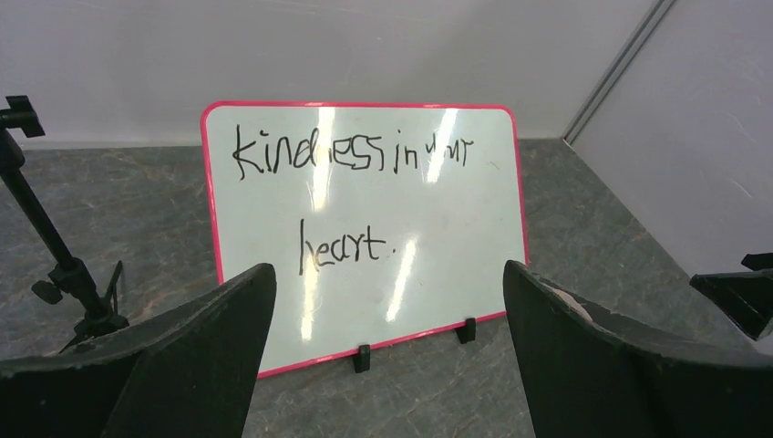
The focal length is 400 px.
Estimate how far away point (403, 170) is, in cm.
49.6
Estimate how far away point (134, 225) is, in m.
0.533
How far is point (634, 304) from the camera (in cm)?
67.7
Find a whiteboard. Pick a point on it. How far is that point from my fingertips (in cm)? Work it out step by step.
Where the fingertips would meet: at (387, 269), depth ≈ 14.9 cm
Whiteboard: at (365, 198), depth ≈ 47.6 cm
Ahead = object depth - fingertip depth = 47.6 - 14.9 = 32.7 cm
Right of the fingertips ≈ -3.0 cm
Down from the fingertips ≈ -4.5 cm
Distance = sqrt(ahead^2 + right^2 + down^2) = sqrt(32.7^2 + (-3.0)^2 + (-4.5)^2) = 33.1 cm
